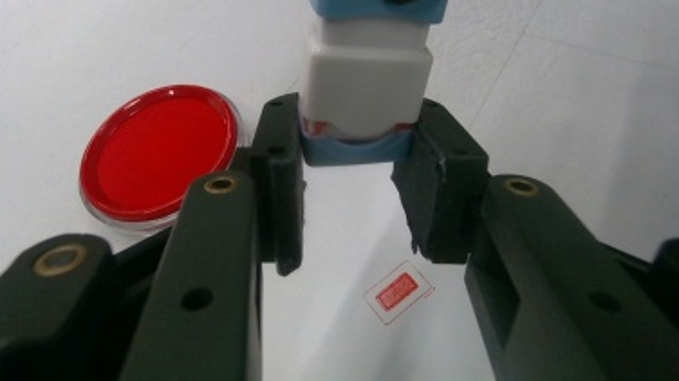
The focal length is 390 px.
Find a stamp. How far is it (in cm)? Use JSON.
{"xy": [390, 297], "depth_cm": 14.2}
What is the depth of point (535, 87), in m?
0.18
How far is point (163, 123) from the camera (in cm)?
19.2
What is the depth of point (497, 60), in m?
0.20
